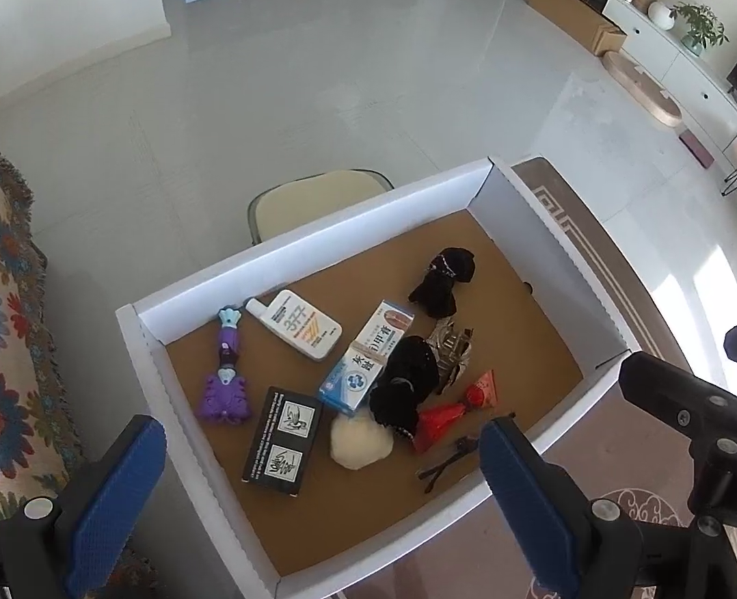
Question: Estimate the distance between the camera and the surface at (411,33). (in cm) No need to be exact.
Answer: 175 cm

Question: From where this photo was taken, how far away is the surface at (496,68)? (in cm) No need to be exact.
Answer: 173 cm

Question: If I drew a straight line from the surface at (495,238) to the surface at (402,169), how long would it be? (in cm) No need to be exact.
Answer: 80 cm

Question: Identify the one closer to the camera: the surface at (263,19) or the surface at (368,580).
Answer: the surface at (368,580)

